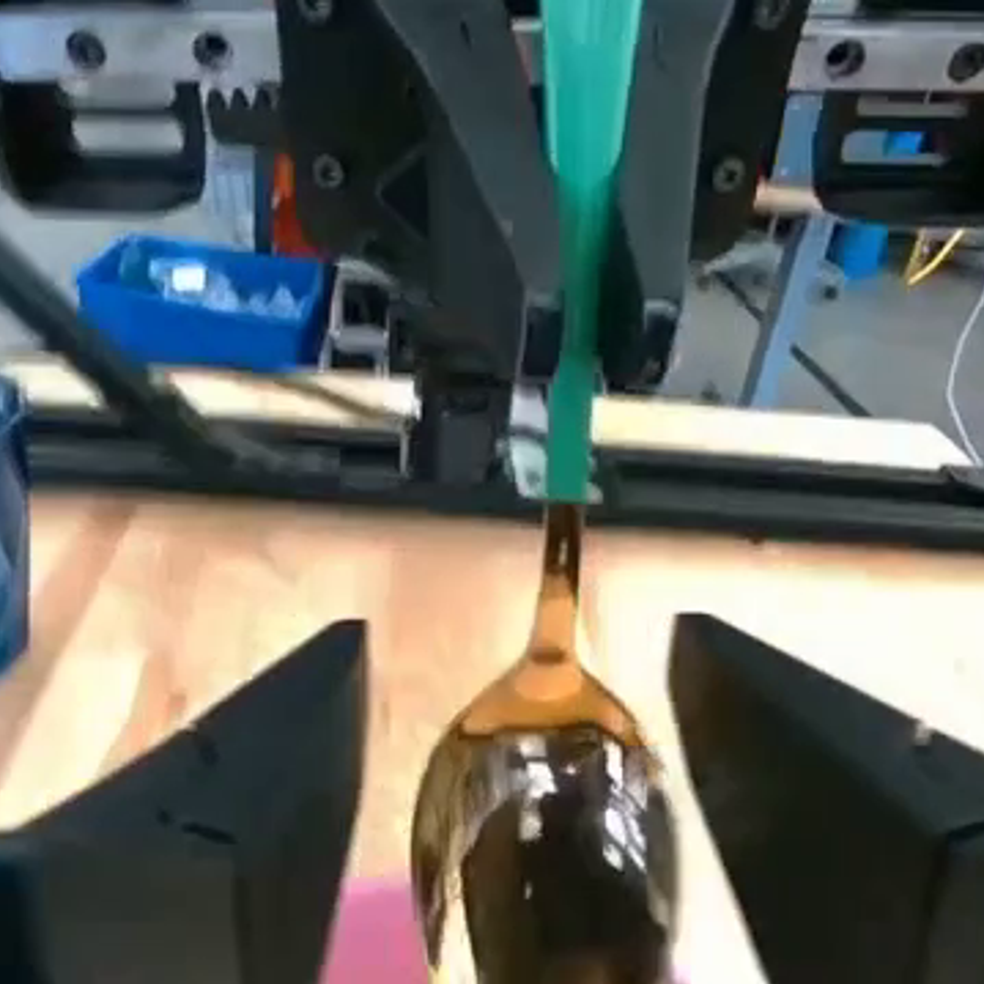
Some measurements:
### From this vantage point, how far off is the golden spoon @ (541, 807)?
Its depth is about 8.8 centimetres.

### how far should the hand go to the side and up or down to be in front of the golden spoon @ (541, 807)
It needs 0.0 centimetres right and 0.4 centimetres down.

